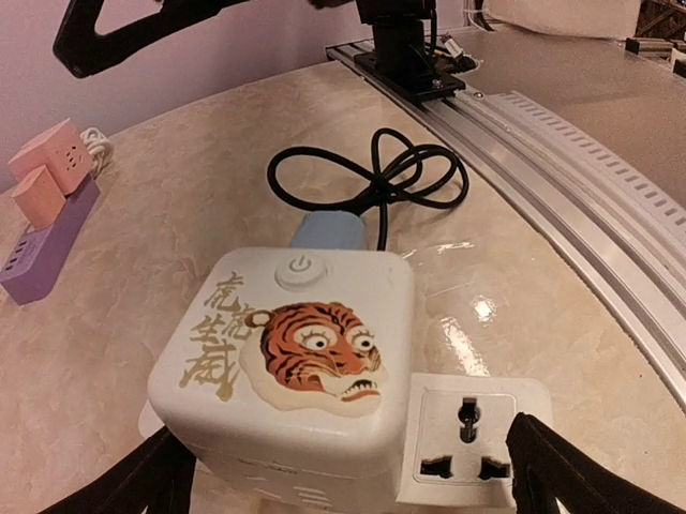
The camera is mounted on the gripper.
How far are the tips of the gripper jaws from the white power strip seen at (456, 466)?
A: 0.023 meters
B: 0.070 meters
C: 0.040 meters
C: 0.040 meters
